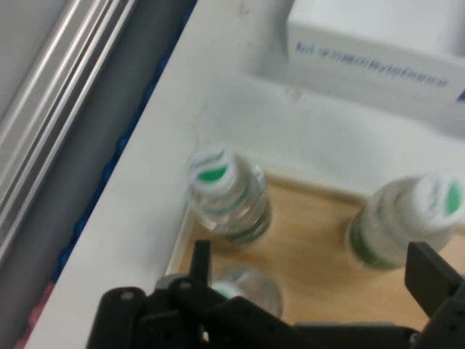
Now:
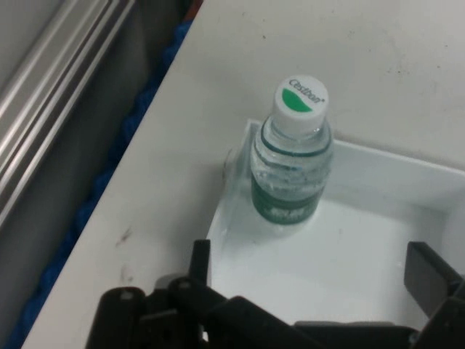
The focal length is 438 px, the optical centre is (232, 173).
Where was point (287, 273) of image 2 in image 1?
[365, 0]
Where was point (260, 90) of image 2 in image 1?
out of view
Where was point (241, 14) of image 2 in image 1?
out of view
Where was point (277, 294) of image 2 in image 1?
[356, 15]
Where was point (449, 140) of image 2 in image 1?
out of view
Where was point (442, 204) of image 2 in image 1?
out of view
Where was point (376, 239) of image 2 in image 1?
out of view
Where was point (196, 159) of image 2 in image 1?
out of view
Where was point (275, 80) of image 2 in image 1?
out of view
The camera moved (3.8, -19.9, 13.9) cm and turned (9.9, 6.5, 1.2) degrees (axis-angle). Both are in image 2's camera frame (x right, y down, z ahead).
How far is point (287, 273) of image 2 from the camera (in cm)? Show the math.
Same point in image 1: (365, 0)
Lens distortion: small
Corrected for the turn = (365, 0) rotated by (-9.9, -6.5, -1.2) degrees = (304, 84)
Disparity in y = 84 − 273 = -189 px
Pixels from centre = 84 − 173 = -89 px
Depth = (focal length × move down − pixels from centre × move ahead) ÷ disparity = (438 × (-19.9) − (-89) × 13.9) ÷ (-189) = (-8716.2 − (-1237.1)) ÷ (-189) = -7479.1 ÷ (-189) = 39.6 cm
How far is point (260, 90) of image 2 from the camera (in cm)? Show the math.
Same point in image 1: out of view, so can't triangulate
Depth ≈ 48.6 cm
